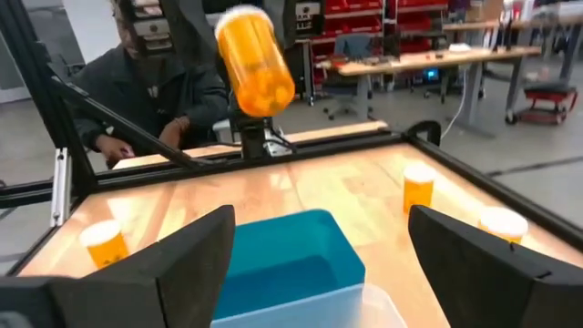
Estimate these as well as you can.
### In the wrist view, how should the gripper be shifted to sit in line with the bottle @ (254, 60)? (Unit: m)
left: 0.034, up: 0.052

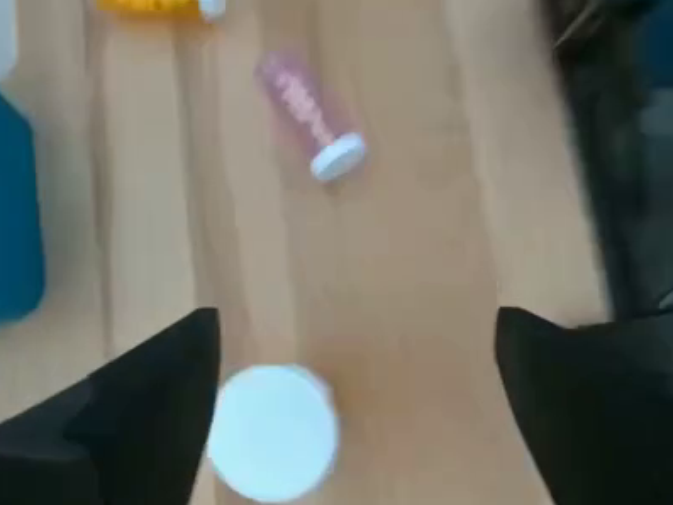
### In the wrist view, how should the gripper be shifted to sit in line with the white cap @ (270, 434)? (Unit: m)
left: 0.024, down: 0.070

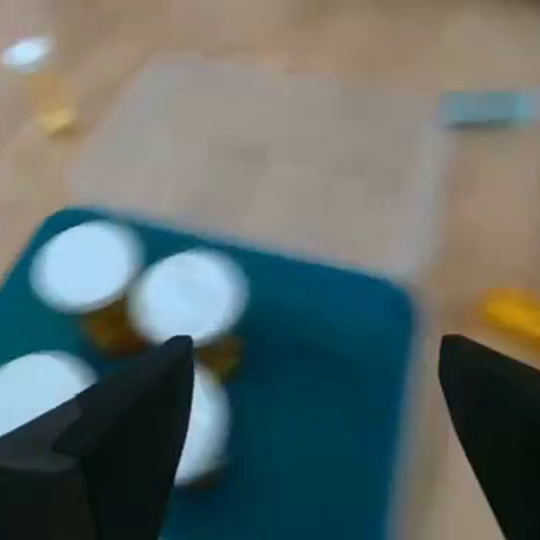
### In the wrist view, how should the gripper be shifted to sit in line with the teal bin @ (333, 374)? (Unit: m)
right: 0.021, down: 0.085

